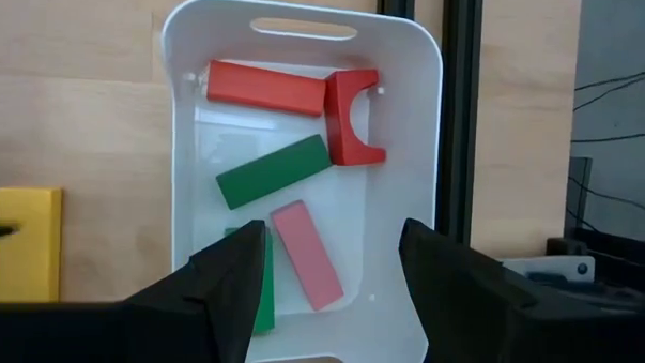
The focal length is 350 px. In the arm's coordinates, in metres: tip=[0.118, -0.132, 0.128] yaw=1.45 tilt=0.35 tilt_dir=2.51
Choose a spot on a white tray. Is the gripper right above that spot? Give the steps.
White tray: pixel (175, 138)
Going straight down, the gripper lands at: (288, 188)
Offset right in the image ≈ -0.064 m
Offset up in the image ≈ 0.031 m
Image right, in the arm's axes = (cos(yaw), sin(yaw)) = (cos(1.45), sin(1.45)) = (0.121, 0.993)
Image up, in the arm's axes = (-sin(yaw), cos(yaw)) = (-0.993, 0.121)
Move = offset right * image right + offset up * image up = -0.064 * (0.121, 0.993) + 0.031 * (-0.993, 0.121) = (-0.039, -0.060) m
Goal = tip + move = (0.118, -0.132) + (-0.039, -0.060) = (0.079, -0.192) m
Distance to move = sqrt((-0.039)^2 + (-0.060)^2) = 0.072 m
Lined up (within 0.02 m)? 0.072 >= 0.02, so no
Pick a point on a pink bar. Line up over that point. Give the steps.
Pink bar: pixel (305, 255)
Going straight down, the gripper lands at: (288, 188)
Offset right in the image ≈ 0.013 m
Offset up in the image ≈ -0.046 m
Image right, in the arm's axes = (cos(yaw), sin(yaw)) = (cos(1.45), sin(1.45)) = (0.121, 0.993)
Image up, in the arm's axes = (-sin(yaw), cos(yaw)) = (-0.993, 0.121)
Move = offset right * image right + offset up * image up = 0.013 * (0.121, 0.993) + (-0.046) * (-0.993, 0.121) = (0.047, 0.007) m
Goal = tip + move = (0.118, -0.132) + (0.047, 0.007) = (0.165, -0.125) m
Distance to move = sqrt(0.047^2 + 0.007^2) = 0.048 m
Already lined up (within 0.02 m)? 0.048 >= 0.02, so no
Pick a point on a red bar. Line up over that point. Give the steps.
Red bar: pixel (265, 88)
Going straight down, the gripper lands at: (288, 188)
Offset right in the image ≈ -0.014 m
Offset up in the image ≈ 0.067 m
Image right, in the arm's axes = (cos(yaw), sin(yaw)) = (cos(1.45), sin(1.45)) = (0.121, 0.993)
Image up, in the arm's axes = (-sin(yaw), cos(yaw)) = (-0.993, 0.121)
Move = offset right * image right + offset up * image up = -0.014 * (0.121, 0.993) + 0.067 * (-0.993, 0.121) = (-0.068, -0.006) m
Goal = tip + move = (0.118, -0.132) + (-0.068, -0.006) = (0.050, -0.138) m
Distance to move = sqrt((-0.068)^2 + (-0.006)^2) = 0.068 m
Already lined up (within 0.02 m)? 0.068 >= 0.02, so no
